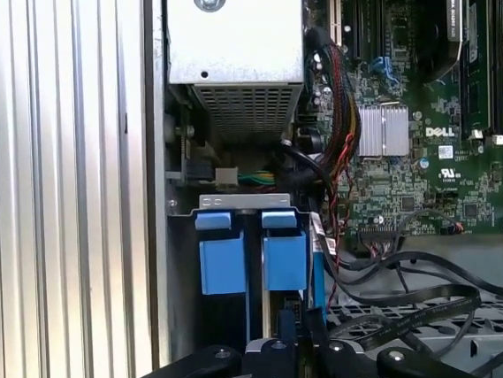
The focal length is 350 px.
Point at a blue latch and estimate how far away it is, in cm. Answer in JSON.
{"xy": [223, 270], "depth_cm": 16.9}
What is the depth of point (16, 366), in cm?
30.8
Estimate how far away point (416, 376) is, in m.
0.09
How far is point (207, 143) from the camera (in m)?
0.21
